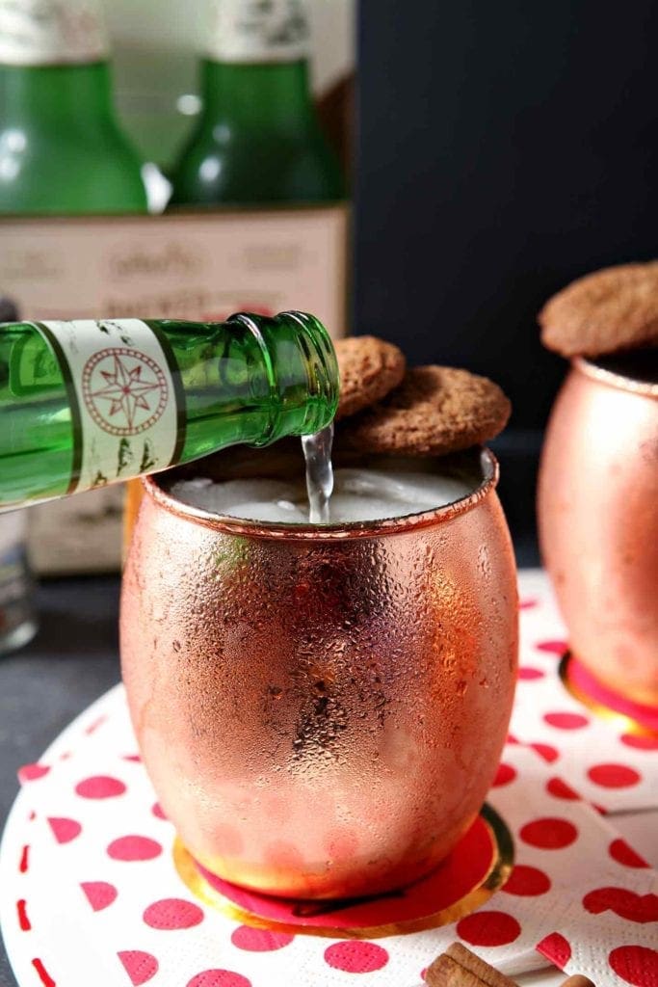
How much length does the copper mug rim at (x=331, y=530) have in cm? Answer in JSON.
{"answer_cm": 7.4}
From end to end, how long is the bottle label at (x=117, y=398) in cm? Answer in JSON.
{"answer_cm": 3.4}
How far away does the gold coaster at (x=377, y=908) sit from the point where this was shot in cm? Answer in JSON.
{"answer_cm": 48.2}
